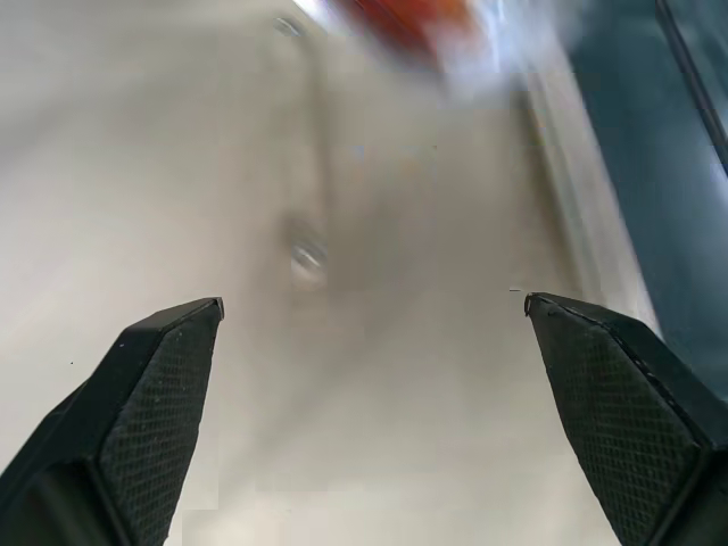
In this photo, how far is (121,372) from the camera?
0.065 meters

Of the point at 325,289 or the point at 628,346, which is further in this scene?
the point at 325,289

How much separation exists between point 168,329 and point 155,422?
0.050 feet

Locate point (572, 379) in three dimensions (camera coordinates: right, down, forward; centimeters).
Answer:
(4.0, 2.0, 8.4)

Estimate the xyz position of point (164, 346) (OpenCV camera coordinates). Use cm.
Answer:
(-3.1, 1.2, 7.1)

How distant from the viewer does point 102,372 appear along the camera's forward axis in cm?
6.6

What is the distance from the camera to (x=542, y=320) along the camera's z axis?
98 mm

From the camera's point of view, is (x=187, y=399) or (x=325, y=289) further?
(x=325, y=289)

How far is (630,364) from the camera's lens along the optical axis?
67 mm

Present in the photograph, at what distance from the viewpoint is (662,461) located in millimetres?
60

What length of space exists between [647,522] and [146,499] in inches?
2.85

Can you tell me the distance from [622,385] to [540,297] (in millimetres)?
32

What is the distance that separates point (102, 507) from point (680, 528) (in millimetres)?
76

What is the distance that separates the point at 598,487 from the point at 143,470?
0.073 meters

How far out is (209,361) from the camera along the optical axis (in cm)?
9.6

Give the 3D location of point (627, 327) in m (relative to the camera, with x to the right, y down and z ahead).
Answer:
(0.044, 0.009, 0.073)

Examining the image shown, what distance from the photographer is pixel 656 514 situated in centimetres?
6.2

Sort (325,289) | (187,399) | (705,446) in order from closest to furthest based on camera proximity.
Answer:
1. (705,446)
2. (187,399)
3. (325,289)

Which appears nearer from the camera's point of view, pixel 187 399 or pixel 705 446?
pixel 705 446

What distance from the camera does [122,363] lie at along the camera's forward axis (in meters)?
0.067

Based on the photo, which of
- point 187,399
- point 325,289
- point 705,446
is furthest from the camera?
point 325,289

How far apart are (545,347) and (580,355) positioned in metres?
0.016

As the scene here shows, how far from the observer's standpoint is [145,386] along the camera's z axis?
0.212 ft
